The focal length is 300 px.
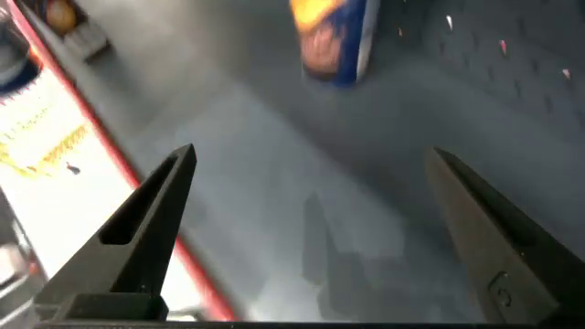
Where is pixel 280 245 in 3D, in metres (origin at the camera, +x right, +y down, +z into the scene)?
(-0.010, 0.070, 0.254)

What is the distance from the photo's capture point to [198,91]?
346mm

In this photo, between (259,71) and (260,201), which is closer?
(260,201)

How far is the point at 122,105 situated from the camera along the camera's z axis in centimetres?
35.1

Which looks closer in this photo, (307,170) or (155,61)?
(307,170)

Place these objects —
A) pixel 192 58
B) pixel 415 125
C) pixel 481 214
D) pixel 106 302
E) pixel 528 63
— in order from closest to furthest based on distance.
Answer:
pixel 106 302
pixel 481 214
pixel 528 63
pixel 415 125
pixel 192 58

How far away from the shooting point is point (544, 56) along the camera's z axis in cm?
21.7

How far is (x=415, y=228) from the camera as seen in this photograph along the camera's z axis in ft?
0.808

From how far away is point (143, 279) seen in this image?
79 mm

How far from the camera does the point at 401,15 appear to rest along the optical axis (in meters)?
0.290

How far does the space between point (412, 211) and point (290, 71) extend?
199 millimetres

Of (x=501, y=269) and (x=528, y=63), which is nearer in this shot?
(x=501, y=269)

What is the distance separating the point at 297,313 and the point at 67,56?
0.438 metres

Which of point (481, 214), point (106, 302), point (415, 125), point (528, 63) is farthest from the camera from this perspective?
point (415, 125)

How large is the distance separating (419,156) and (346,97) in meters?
0.095

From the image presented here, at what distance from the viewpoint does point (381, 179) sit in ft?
0.883

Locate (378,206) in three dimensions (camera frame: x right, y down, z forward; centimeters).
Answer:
(7.5, 3.8, 25.8)

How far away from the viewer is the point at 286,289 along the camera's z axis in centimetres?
23.7

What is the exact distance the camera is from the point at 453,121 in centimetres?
28.4

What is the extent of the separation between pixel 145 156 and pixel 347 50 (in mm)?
227

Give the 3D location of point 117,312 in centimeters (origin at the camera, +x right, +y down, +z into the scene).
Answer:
(-3.5, 3.0, 6.0)

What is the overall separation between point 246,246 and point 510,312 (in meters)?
0.207

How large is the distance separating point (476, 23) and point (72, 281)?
0.294 metres
